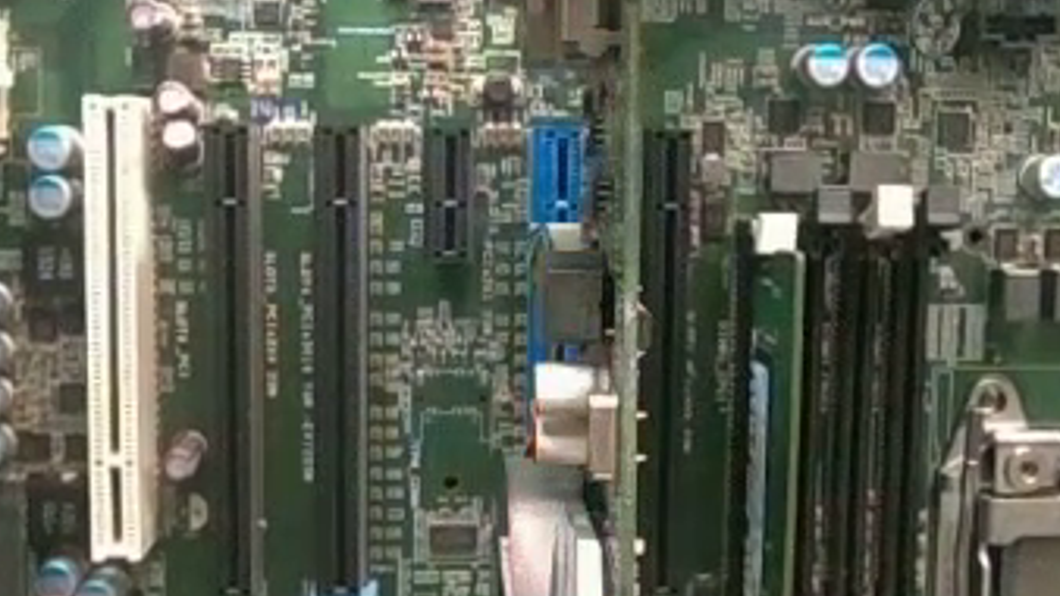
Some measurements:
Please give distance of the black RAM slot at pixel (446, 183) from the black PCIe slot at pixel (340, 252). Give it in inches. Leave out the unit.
1.0
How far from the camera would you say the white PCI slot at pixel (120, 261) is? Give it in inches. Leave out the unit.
8.8
